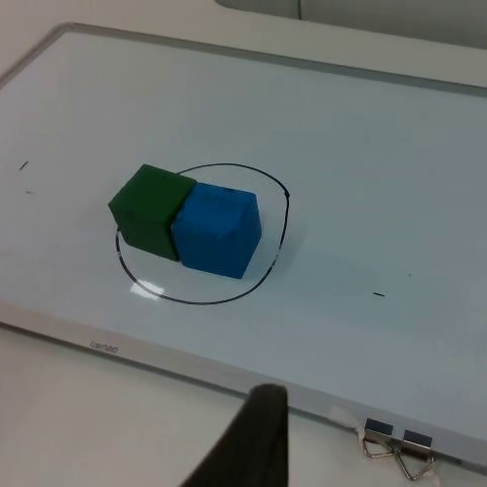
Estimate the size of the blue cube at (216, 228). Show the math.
Real size ≈ 6.8 cm
Edges: (206, 271), (226, 187)
Apparent size = √((226 − 206)² + (271 − 187)²) = 86 px
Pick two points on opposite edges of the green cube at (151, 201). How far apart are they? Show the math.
Real size ≈ 6.5 cm
Edges: (138, 247), (161, 169)
Apparent size = √((161 − 138)² + (247 − 169)²) = 81 px
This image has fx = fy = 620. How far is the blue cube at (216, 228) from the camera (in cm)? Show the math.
Distance = focal length × real size ÷ apparent size = 620 × 6.8 ÷ 86 = 49.0 cm
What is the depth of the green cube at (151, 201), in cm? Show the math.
Distance = focal length × real size ÷ apparent size = 620 × 6.5 ÷ 81 = 49.8 cm
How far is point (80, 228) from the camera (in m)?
0.529
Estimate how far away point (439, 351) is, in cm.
44.0
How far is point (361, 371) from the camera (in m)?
0.432
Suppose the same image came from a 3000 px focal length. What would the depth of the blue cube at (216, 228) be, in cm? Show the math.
Distance = focal length × real size ÷ apparent size = 3000 × 6.8 ÷ 86 = 237.2 cm
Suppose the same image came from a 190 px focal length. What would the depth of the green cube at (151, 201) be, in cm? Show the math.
Distance = focal length × real size ÷ apparent size = 190 × 6.5 ÷ 81 = 15.2 cm
